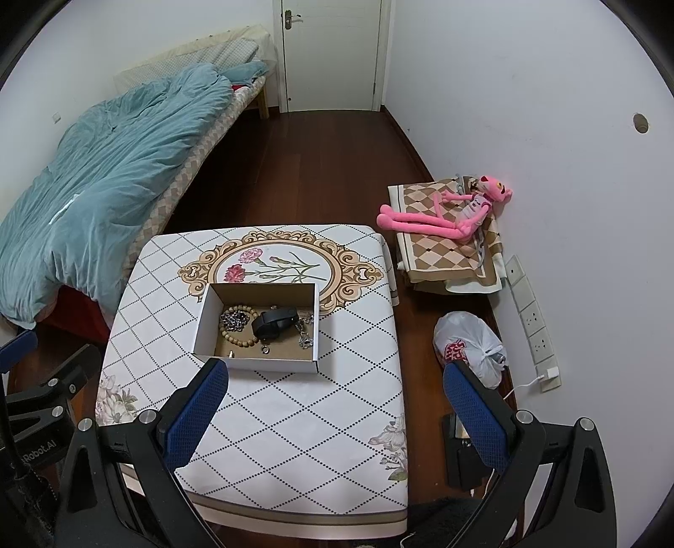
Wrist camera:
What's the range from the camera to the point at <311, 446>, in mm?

318 millimetres.

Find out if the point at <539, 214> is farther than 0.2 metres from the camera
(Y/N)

Y

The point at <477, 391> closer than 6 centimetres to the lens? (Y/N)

N

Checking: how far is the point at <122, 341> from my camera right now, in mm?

Roughly 383 millimetres.

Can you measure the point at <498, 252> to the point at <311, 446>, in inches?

approx 31.8 inches

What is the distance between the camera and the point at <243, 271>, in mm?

It's 477 millimetres away.

